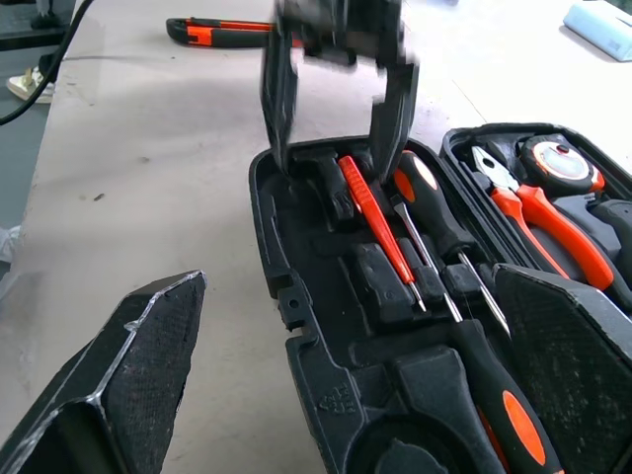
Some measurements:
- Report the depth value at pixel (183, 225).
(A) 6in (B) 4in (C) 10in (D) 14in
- (C)
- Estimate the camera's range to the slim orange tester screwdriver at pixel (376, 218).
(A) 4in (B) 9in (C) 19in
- (B)
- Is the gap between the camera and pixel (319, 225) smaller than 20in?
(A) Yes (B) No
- (A)
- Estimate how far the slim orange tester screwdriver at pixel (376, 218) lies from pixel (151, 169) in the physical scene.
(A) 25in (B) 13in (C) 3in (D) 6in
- (D)
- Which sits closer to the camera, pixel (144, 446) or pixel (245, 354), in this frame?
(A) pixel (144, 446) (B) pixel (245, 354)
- (A)
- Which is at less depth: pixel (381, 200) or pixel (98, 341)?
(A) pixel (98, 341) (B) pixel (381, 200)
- (A)
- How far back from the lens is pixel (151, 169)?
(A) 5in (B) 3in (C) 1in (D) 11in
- (D)
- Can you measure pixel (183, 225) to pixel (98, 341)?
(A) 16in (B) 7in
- (B)
